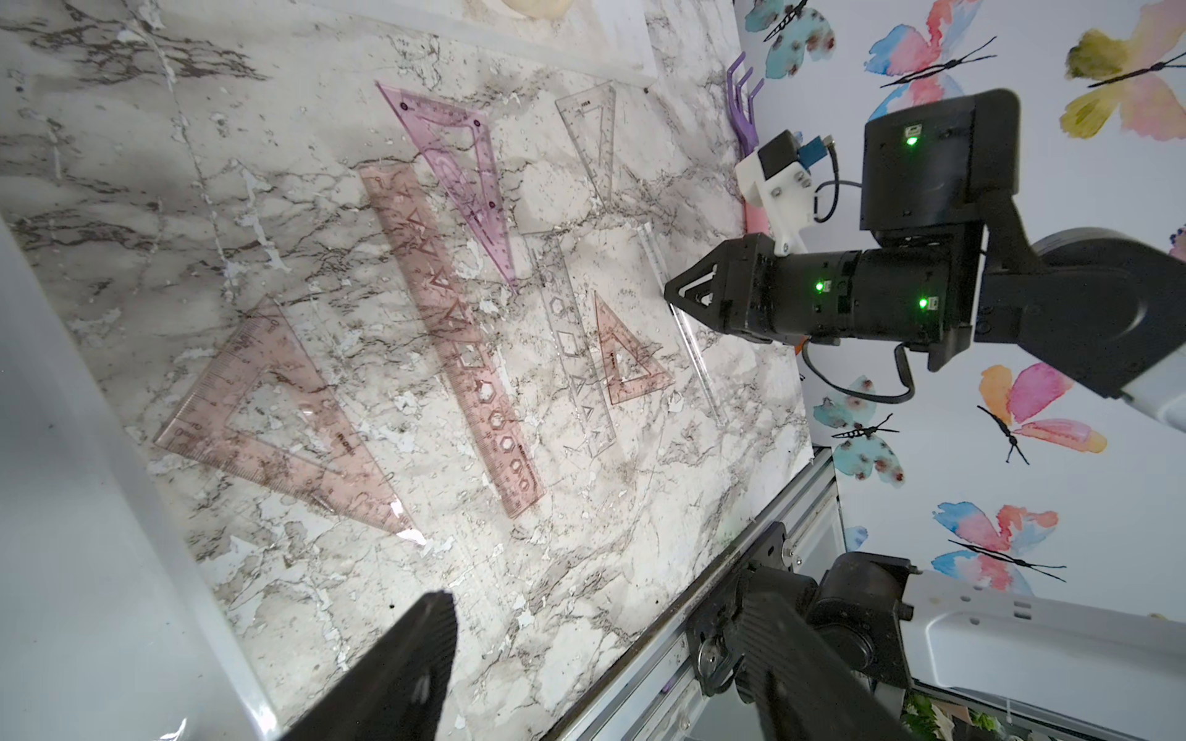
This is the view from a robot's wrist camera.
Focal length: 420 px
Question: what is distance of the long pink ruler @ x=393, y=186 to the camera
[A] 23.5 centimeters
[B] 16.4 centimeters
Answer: [A]

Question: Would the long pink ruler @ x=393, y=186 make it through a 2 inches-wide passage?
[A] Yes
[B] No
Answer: [A]

